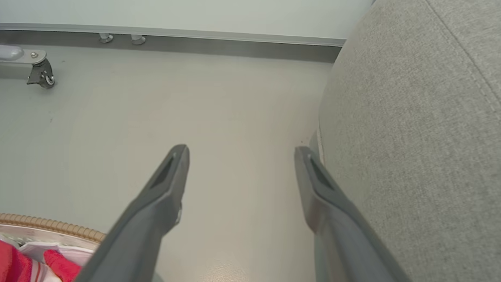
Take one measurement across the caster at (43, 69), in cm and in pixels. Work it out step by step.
Real span ≈ 6.5 cm
Edge pixels: (40, 85), (46, 59)
Span in the image = √((46 − 40)² + (85 − 59)²) = 27 px
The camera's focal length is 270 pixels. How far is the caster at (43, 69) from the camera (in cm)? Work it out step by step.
Distance from the camera = focal length × real span / span in the image = 270 × 6.5 / 27 = 65.0 cm
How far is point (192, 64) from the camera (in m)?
0.709
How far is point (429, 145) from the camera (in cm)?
17.2
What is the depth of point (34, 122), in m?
0.602
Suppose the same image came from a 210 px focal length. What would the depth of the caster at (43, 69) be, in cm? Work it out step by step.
Distance from the camera = focal length × real span / span in the image = 210 × 6.5 / 27 = 50.6 cm
